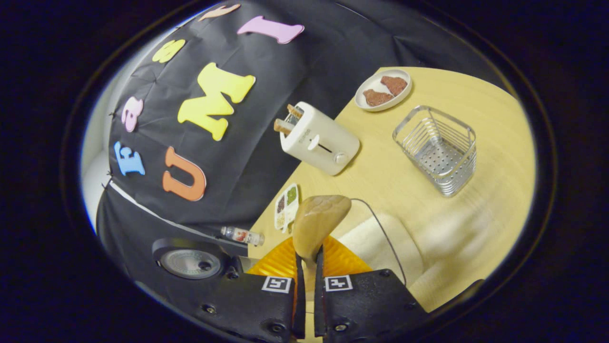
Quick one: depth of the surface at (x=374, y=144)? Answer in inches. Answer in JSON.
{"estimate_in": 13.2}
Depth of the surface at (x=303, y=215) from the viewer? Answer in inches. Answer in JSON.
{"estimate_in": 3.5}
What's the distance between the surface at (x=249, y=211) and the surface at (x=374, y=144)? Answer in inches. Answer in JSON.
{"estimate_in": 29.2}
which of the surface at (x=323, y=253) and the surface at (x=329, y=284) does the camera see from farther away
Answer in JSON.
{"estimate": "surface at (x=323, y=253)"}
